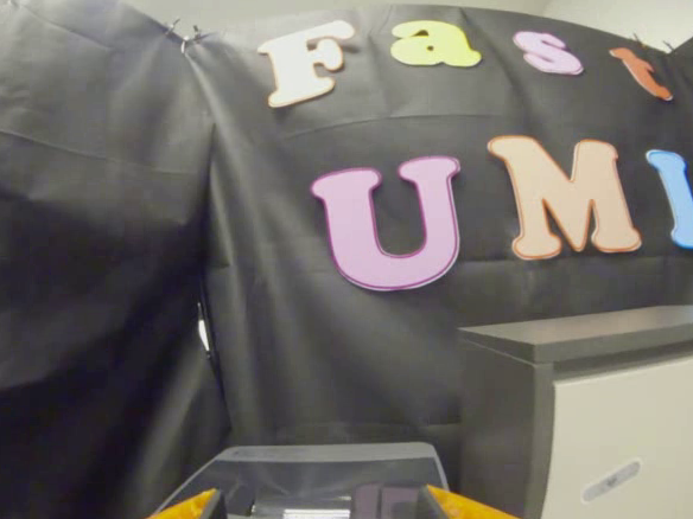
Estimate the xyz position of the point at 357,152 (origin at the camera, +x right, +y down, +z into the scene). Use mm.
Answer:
(14, -139, 421)

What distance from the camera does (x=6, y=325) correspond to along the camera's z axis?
0.231 metres

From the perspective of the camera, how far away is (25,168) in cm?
27.7

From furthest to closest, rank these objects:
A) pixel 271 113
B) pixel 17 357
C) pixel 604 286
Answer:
pixel 271 113
pixel 604 286
pixel 17 357

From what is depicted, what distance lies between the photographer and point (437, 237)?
39.7cm

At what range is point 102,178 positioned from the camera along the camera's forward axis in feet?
1.178

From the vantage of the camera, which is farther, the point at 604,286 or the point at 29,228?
the point at 604,286

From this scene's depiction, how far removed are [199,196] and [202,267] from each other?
0.097m

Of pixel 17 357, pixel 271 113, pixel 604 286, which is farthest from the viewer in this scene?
pixel 271 113

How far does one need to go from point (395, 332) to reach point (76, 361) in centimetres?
32.4

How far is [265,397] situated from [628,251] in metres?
0.450

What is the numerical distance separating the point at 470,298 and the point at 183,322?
12.27 inches

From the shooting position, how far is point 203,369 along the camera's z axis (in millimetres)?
392

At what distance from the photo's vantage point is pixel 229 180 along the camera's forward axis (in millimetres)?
433

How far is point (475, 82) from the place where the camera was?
405 millimetres

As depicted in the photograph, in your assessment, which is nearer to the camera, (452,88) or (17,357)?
(17,357)

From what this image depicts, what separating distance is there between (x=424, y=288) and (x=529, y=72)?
35.1cm

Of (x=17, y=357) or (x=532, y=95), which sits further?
(x=532, y=95)

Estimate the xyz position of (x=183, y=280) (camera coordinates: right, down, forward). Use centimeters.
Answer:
(-18.4, 2.1, 41.4)

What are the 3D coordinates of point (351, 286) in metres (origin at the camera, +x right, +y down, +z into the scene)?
(0.006, 0.032, 0.413)

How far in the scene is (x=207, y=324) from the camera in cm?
41.5

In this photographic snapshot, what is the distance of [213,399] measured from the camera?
1.264 feet

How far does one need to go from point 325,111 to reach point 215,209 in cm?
18.2
